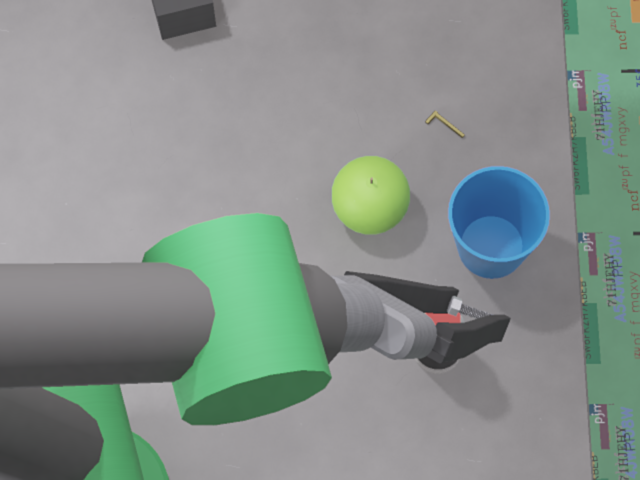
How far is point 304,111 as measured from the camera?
73.04 inches

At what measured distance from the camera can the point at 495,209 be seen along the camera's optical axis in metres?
1.805

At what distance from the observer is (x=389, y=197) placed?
5.788ft

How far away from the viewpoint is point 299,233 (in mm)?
1817

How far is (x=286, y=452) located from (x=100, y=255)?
0.246 metres

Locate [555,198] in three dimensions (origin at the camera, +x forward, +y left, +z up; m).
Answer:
(1.826, -0.212, 0.037)

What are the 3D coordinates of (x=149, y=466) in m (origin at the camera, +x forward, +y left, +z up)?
(1.715, 0.144, -0.192)

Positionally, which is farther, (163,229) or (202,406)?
(163,229)

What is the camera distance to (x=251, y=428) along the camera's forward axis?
1.760m

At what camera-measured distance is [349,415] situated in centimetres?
176.3

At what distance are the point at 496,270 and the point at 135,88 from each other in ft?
1.239

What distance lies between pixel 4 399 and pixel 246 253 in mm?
225

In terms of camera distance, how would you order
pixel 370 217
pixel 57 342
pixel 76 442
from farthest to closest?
pixel 370 217 → pixel 76 442 → pixel 57 342

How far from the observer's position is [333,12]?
1.887 meters

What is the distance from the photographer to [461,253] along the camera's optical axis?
1.762m

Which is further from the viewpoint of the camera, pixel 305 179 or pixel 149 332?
pixel 305 179

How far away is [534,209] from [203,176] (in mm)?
303
